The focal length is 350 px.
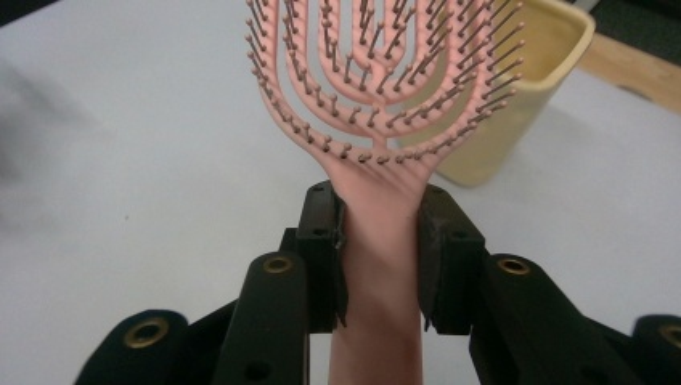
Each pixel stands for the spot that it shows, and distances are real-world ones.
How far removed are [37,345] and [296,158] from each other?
214 millimetres

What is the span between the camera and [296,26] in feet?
0.276

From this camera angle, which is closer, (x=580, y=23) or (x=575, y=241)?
(x=580, y=23)

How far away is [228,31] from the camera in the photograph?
0.372m

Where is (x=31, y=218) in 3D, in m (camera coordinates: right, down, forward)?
(-0.237, 0.021, 0.266)

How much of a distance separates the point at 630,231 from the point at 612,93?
0.483ft

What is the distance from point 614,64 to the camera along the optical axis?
0.373 meters

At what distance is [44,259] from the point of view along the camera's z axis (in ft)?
0.823

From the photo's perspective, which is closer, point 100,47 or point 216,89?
point 216,89

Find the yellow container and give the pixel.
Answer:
(514, 89)

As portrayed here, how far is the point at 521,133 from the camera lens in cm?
21.5

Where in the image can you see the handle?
(378, 241)

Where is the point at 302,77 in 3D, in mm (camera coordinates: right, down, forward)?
(-9, -27, 83)

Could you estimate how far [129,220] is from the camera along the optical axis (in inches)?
10.45

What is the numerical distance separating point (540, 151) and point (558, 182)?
3.1 centimetres

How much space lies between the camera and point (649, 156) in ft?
0.956

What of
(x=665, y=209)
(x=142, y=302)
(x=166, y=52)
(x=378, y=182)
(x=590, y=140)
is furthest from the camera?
(x=166, y=52)

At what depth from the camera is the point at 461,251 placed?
2.71 inches

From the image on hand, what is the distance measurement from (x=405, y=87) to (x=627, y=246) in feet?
0.875
